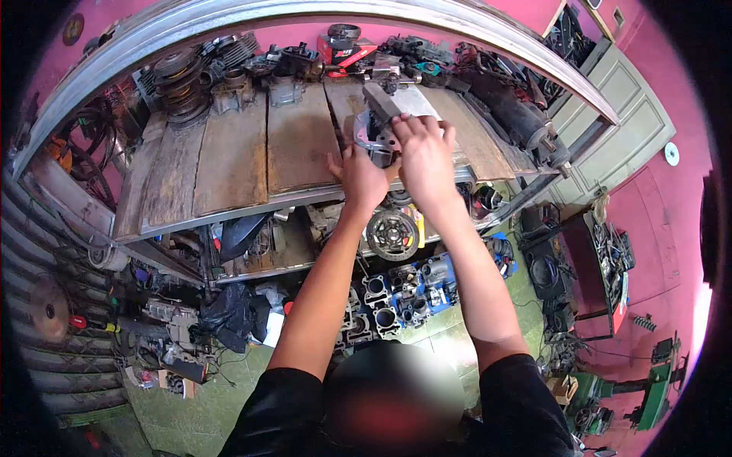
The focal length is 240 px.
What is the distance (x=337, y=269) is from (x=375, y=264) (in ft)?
3.417

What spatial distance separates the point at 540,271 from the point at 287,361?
2.101 meters

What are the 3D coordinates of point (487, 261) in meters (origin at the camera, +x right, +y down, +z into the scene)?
(0.176, 0.044, 0.289)

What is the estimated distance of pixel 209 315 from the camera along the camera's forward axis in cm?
96.7

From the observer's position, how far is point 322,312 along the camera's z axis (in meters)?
0.328

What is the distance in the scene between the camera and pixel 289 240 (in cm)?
97.3

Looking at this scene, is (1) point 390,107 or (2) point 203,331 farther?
(2) point 203,331

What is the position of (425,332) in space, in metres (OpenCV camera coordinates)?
(0.439, 0.683, 1.420)

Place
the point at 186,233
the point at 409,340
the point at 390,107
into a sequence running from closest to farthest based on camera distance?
1. the point at 390,107
2. the point at 186,233
3. the point at 409,340

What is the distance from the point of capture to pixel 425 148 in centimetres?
29.7

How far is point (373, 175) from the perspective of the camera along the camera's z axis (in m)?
0.417

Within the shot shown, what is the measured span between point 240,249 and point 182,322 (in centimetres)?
64.9

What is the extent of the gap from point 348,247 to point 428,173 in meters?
0.172

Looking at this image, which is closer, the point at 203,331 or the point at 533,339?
the point at 203,331

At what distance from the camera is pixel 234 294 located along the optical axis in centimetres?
106.4

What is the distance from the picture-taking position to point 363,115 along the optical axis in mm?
435

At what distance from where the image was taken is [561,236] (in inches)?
56.31

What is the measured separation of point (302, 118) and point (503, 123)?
2.185 ft

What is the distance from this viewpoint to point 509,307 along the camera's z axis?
28.5cm

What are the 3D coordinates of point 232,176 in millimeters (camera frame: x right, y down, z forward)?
(-274, -116, 447)

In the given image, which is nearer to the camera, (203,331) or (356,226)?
(356,226)

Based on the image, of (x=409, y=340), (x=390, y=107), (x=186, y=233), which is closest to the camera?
(x=390, y=107)

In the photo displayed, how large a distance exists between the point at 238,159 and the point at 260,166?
0.199 ft
